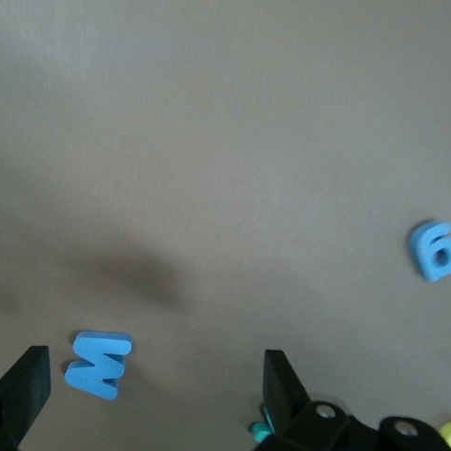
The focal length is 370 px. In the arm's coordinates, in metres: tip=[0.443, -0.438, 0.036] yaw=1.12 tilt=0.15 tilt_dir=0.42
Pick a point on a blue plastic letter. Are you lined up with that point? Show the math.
Blue plastic letter: at (435, 251)
Going straight down, the gripper lands at: (153, 324)
Gap right in the picture ≈ 0.166 m
Gap up in the picture ≈ 0.037 m
Picture right, in the arm's axes = (cos(yaw), sin(yaw)) = (cos(1.12), sin(1.12)) = (0.436, 0.900)
Picture up, in the arm's axes = (-sin(yaw), cos(yaw)) = (-0.900, 0.436)
Move = gap right × picture right + gap up × picture up = 0.166 × (0.436, 0.900) + 0.037 × (-0.900, 0.436) = (0.039, 0.166) m
Target = tip + move = (0.443, -0.438) + (0.039, 0.166) = (0.482, -0.272) m
Length of the move = √(0.039² + 0.166²) = 0.171 m
Lined up (within 0.02 m)? 0.171 ≥ 0.02, so no
